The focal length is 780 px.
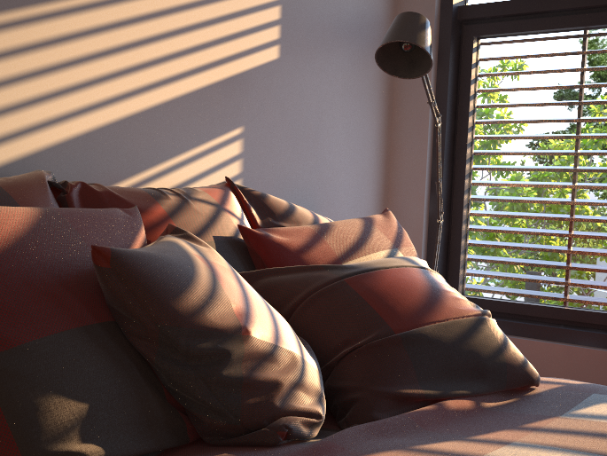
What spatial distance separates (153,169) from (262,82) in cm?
63

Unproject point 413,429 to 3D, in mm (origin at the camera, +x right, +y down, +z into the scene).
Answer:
(224, 411, 1579)

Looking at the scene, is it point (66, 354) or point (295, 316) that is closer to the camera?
point (66, 354)

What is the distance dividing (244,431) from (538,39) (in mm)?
2597

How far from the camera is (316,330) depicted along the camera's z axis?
6.17ft

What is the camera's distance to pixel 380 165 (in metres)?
3.63

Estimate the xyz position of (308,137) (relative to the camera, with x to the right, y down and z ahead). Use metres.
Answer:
(0.02, -0.36, 3.15)

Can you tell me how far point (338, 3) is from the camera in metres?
3.27

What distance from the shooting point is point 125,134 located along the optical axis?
93.2 inches

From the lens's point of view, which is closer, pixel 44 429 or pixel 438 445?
pixel 44 429

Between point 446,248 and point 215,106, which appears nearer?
point 215,106

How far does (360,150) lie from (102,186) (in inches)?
65.4

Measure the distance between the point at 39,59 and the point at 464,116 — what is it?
2081mm

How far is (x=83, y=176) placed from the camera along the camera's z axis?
225 cm

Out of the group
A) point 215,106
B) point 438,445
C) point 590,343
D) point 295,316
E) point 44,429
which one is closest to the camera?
point 44,429

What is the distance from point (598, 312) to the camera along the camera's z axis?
10.8 ft

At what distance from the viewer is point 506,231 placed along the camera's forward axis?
11.7 ft

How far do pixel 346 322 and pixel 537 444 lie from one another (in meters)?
0.55

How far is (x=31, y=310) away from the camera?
4.38ft

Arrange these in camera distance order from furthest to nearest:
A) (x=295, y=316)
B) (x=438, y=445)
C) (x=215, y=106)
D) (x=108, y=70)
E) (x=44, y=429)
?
(x=215, y=106) → (x=108, y=70) → (x=295, y=316) → (x=438, y=445) → (x=44, y=429)

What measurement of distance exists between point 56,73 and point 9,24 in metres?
0.18

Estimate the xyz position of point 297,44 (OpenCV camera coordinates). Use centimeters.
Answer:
(-2, -70, 305)

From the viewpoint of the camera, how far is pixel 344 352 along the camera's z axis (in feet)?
5.88
